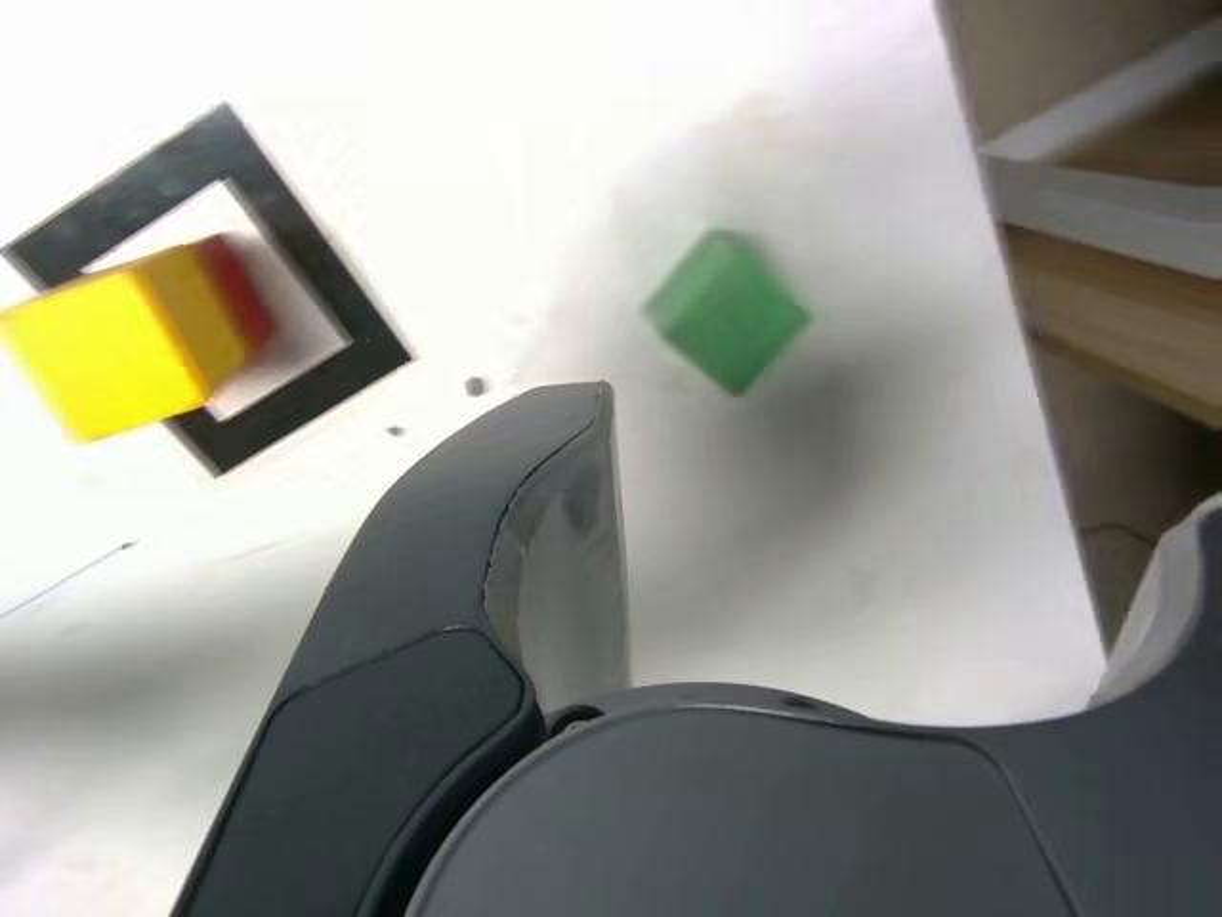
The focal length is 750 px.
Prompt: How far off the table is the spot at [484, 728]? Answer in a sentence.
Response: It's 9.4 inches up.

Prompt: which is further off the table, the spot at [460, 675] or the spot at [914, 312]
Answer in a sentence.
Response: The spot at [460, 675] is higher.

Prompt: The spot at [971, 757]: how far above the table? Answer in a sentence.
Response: Its height is 9.9 inches.

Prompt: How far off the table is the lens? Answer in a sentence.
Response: The camera is at 11.4 inches.

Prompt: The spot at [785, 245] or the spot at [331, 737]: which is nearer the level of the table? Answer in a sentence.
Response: It's the spot at [785, 245].

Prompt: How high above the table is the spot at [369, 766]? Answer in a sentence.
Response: It's 9.5 inches up.

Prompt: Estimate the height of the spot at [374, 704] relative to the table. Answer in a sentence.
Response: Its height is 9.2 inches.

